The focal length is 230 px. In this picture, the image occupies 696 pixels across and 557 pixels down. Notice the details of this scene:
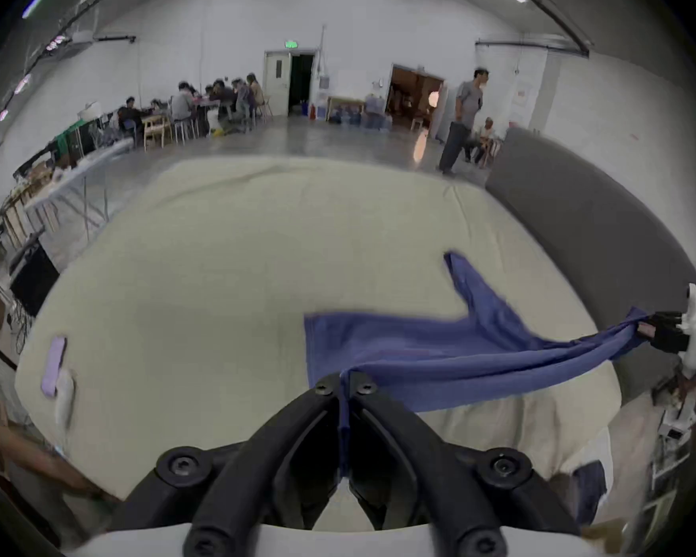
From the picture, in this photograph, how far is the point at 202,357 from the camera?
335 mm

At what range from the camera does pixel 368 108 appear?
15.981 feet

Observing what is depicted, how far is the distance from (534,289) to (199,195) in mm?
1262

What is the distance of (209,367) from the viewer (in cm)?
32.7

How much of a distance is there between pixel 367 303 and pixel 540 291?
0.649 m

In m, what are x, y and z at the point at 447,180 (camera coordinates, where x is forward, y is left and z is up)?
(1.212, -0.610, 0.594)

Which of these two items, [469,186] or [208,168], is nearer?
[208,168]

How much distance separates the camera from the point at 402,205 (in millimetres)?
843

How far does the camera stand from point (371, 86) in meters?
4.738

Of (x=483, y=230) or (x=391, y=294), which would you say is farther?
(x=483, y=230)

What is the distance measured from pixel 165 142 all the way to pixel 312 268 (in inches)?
202.41

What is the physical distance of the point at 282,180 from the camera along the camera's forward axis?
857mm

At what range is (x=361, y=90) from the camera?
189.83 inches

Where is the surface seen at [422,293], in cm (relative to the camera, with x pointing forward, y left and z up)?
(52.1, -17.7, -3.7)

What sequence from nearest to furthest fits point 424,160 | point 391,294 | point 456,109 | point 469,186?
point 391,294, point 469,186, point 456,109, point 424,160

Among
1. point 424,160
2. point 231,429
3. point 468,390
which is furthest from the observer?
point 424,160

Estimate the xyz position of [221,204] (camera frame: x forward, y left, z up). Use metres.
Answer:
(0.678, 0.440, 0.258)

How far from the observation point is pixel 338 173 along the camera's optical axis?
0.983m

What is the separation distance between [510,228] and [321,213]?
90.1cm

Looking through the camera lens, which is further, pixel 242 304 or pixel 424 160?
pixel 424 160

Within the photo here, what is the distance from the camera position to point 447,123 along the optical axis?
16.582 feet

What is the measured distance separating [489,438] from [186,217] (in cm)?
98.6

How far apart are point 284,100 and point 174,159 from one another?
4.236 meters
